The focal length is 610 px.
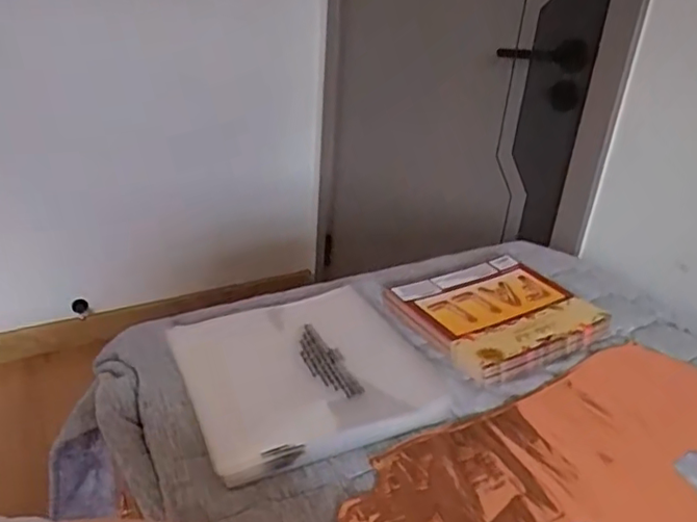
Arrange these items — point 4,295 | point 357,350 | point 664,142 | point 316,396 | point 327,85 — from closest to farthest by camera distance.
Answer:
1. point 316,396
2. point 357,350
3. point 664,142
4. point 4,295
5. point 327,85

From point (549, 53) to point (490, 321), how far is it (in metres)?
0.65

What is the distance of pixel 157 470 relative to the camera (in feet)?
1.56

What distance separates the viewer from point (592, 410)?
0.56 meters

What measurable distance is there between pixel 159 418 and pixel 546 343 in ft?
1.28

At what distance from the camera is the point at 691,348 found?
2.182 feet

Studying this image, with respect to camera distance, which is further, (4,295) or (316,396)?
(4,295)

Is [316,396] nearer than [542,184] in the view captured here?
Yes

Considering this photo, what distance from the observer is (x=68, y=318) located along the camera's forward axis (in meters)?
1.63

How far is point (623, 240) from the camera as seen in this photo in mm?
1019

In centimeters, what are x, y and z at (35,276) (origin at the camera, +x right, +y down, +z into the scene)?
(-76.8, 3.7, 149.6)

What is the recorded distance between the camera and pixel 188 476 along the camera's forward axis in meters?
0.47

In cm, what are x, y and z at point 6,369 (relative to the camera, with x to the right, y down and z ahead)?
(-86.5, 27.5, 154.2)

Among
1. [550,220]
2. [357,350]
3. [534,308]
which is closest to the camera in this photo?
[357,350]

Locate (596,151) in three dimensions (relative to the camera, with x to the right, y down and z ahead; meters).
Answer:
(0.414, -0.183, 1.017)

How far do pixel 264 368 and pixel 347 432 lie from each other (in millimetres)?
117

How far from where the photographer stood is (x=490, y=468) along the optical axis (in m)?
0.50

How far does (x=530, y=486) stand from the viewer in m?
0.49

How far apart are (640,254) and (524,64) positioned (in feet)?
1.35

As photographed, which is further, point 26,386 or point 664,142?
point 26,386

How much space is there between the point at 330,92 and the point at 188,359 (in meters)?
1.65

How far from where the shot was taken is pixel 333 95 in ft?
6.87

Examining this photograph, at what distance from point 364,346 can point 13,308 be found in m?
1.24
